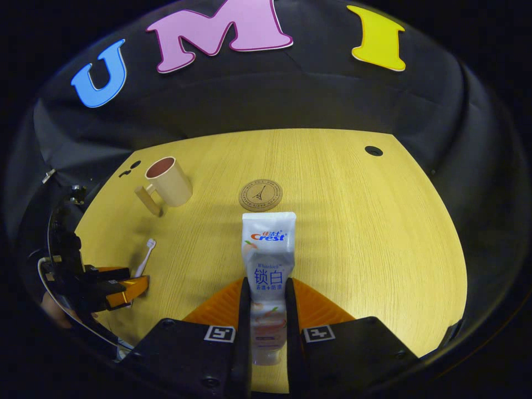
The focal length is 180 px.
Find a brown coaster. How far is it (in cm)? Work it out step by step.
Position in the image: (261, 193)
Endpoints: (239, 195), (281, 195)
Apparent size = 281 - 239 = 42 px
Actual size ≈ 8.9 cm
Depth = focal length * actual size / apparent size = 180 * 8.9 / 42 = 38.1 cm
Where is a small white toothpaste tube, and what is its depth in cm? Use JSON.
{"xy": [269, 228], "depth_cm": 12.6}
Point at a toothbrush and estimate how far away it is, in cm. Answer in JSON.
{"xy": [151, 241], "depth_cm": 30.6}
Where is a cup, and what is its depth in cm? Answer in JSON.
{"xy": [165, 176], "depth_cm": 31.4}
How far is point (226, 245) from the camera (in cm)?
29.7
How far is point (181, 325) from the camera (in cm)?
6.3
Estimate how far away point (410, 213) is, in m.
0.285
